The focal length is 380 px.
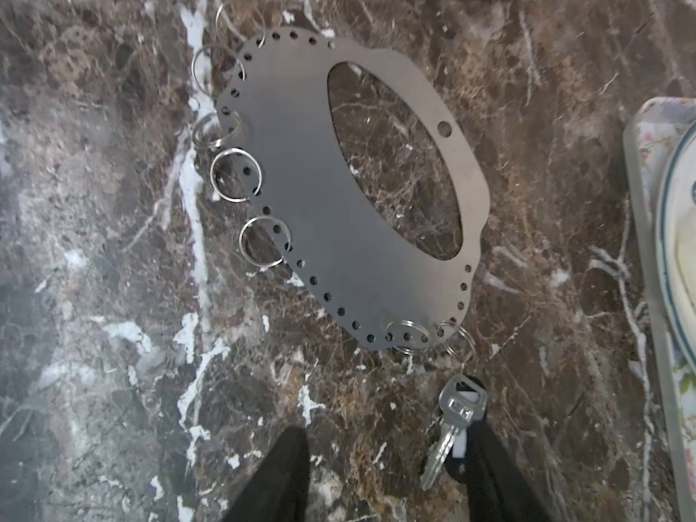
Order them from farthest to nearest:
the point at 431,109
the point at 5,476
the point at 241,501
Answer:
1. the point at 431,109
2. the point at 5,476
3. the point at 241,501

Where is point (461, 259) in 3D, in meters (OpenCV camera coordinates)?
(0.063, -0.001, 0.202)

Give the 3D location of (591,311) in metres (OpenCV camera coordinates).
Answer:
(0.149, 0.028, 0.217)

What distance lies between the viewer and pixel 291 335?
184 millimetres

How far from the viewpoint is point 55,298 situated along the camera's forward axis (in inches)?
6.60

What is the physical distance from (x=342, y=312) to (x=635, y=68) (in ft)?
0.84

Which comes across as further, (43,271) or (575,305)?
(575,305)

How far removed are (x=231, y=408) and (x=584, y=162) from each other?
239 millimetres

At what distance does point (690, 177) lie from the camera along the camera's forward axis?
0.22 m

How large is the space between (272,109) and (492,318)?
0.507ft

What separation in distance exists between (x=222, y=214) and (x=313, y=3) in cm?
11.5

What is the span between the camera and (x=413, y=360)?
0.20 meters

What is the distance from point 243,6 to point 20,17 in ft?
0.30

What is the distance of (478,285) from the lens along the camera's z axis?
0.670 feet

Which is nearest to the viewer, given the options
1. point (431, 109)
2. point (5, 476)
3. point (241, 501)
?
point (241, 501)

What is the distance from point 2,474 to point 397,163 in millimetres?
204

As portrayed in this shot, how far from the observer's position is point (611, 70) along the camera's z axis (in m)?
0.23

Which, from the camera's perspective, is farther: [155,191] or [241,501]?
[155,191]

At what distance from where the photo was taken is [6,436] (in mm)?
163

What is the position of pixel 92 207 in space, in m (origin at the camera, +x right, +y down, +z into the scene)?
(-0.109, -0.022, 0.172)

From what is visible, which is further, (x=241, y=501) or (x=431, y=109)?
(x=431, y=109)

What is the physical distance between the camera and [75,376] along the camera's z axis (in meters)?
0.17

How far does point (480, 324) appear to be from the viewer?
20.3 centimetres
